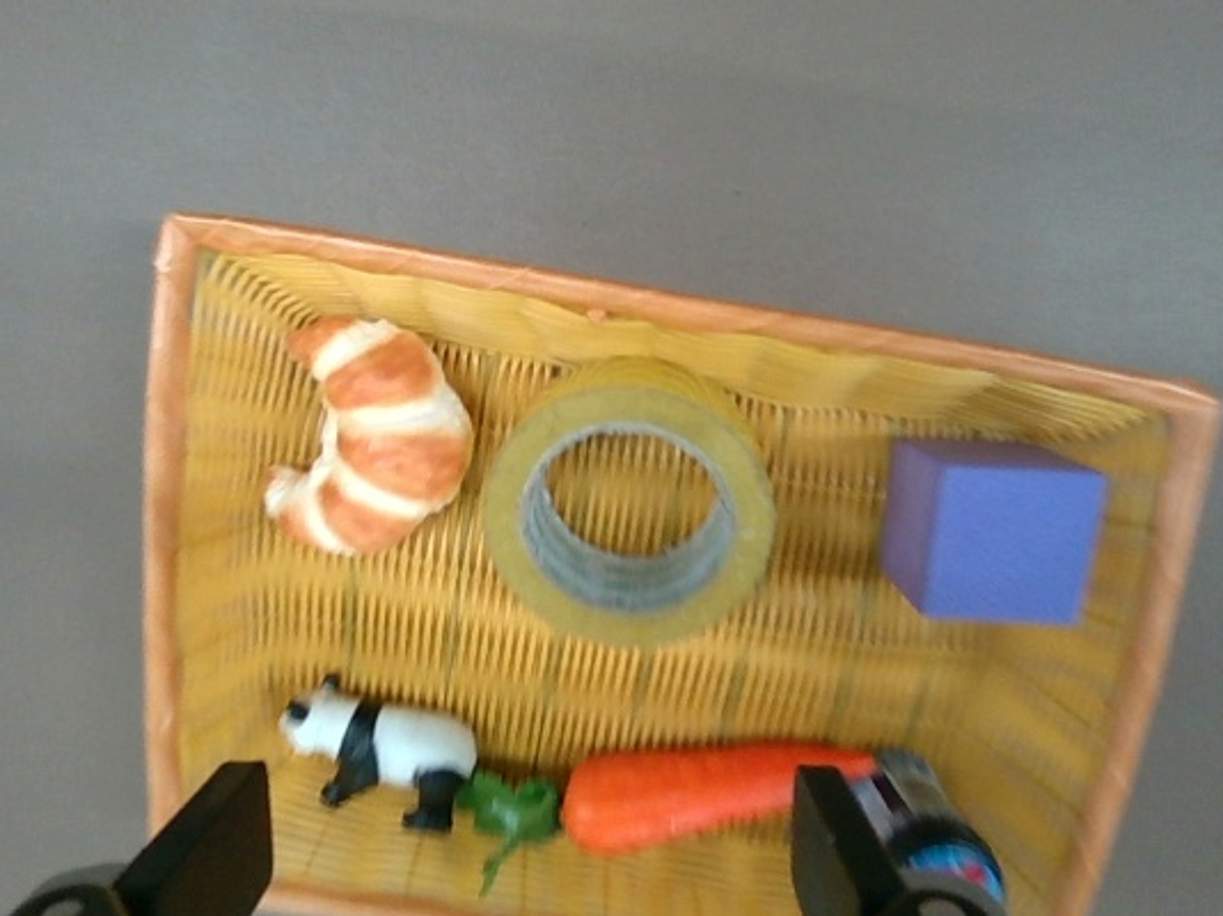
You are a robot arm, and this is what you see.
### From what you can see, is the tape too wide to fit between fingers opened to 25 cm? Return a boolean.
false

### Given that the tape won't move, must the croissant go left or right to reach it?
right

